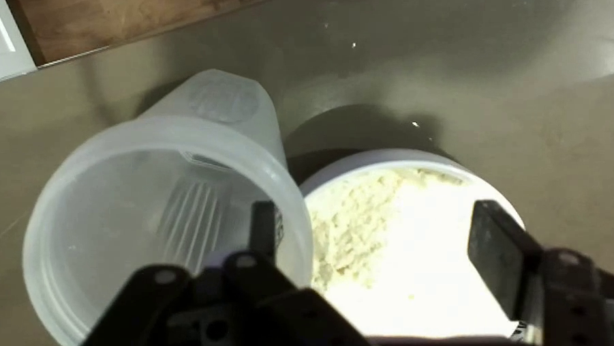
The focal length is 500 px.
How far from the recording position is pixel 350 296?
0.303 m

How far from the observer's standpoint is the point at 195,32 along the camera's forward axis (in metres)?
0.308

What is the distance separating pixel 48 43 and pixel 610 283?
1300 mm

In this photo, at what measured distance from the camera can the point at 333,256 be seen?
0.960 ft

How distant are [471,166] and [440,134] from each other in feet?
0.110

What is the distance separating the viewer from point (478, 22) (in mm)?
317

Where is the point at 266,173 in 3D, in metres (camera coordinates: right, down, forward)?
(-0.012, 0.000, 0.150)

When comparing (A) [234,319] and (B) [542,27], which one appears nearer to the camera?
(A) [234,319]

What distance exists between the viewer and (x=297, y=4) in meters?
0.307

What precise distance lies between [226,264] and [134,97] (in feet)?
0.752

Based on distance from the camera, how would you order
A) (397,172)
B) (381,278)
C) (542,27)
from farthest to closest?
(542,27), (381,278), (397,172)

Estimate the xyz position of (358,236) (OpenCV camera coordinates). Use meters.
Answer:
(0.030, 0.037, 0.289)

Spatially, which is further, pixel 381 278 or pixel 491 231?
pixel 381 278

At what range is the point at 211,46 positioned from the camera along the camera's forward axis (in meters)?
0.311

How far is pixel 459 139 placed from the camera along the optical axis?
343mm

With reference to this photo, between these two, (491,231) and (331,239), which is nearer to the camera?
(491,231)

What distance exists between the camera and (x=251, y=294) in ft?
0.351

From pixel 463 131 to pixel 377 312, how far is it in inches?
5.24

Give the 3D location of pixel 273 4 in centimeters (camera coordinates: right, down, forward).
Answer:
(-2.1, -10.2, 30.5)

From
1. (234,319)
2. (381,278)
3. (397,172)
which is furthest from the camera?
(381,278)

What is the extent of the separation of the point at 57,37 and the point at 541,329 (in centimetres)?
129.9

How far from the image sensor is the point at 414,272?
300 millimetres

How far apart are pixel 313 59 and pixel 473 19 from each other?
0.102 metres
